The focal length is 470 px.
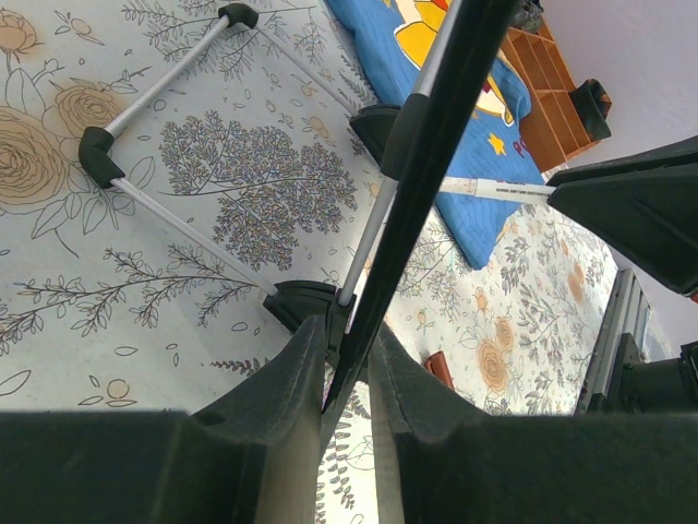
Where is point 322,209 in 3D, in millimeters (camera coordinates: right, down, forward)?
(-16, -32, 282)

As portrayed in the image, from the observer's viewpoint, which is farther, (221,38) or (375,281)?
(221,38)

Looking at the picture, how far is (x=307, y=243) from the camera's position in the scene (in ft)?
0.862

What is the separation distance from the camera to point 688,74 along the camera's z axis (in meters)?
0.669

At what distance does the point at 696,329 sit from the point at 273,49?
0.835 m

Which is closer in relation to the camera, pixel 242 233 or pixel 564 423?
pixel 564 423

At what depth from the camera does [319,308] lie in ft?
0.745

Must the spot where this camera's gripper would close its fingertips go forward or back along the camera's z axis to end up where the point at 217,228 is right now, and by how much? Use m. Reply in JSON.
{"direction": "forward", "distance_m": 0.075}

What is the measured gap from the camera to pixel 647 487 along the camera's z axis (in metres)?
0.030

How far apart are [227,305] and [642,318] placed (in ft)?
2.430

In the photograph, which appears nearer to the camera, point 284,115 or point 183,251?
point 183,251

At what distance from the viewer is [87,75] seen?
0.668 ft

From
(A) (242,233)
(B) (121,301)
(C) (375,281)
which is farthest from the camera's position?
(A) (242,233)

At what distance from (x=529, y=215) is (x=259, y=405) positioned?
50.7 cm

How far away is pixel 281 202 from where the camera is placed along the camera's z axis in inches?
10.24

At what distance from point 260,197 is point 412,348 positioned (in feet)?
0.439

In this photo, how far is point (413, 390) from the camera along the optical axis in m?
0.087

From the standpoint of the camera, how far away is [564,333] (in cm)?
48.6

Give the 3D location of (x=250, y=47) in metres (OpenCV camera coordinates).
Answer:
(-0.060, -0.131, 0.286)

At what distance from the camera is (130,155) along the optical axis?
0.673ft

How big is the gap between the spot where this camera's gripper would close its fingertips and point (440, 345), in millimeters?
185

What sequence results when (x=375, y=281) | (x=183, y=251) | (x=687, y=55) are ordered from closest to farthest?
1. (x=375, y=281)
2. (x=183, y=251)
3. (x=687, y=55)

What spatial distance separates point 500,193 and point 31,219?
20.9 centimetres

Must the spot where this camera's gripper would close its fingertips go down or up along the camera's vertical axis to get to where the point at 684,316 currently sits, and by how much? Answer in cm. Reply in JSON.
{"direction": "down", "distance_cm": 7.2}

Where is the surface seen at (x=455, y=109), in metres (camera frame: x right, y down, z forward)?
(0.015, -0.021, 0.064)

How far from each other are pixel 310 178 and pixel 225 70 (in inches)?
3.00

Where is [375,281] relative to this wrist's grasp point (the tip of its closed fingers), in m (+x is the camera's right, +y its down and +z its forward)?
(0.005, -0.016, -0.059)
